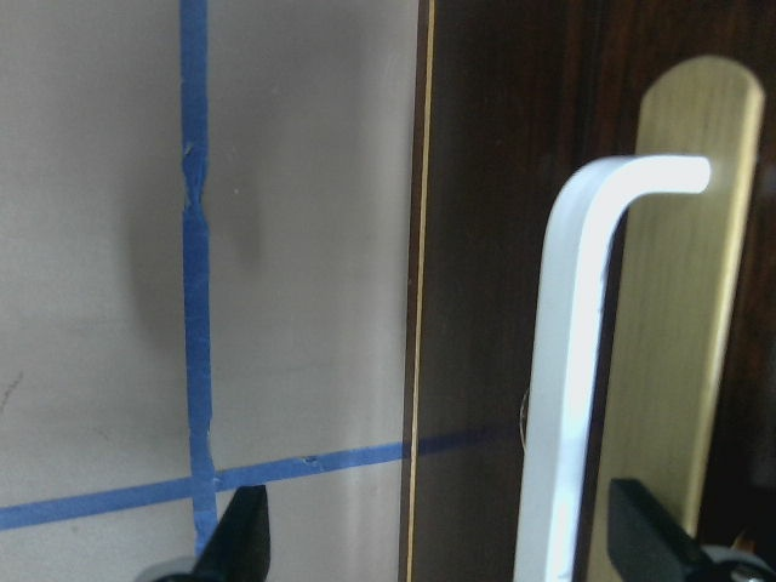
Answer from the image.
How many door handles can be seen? one
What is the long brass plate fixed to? the dark brown wooden surface
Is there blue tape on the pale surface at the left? Yes, there is blue tape on it.
My fingers vs the brass plate at (690, 302): how far apart, left to right? right by 54 mm
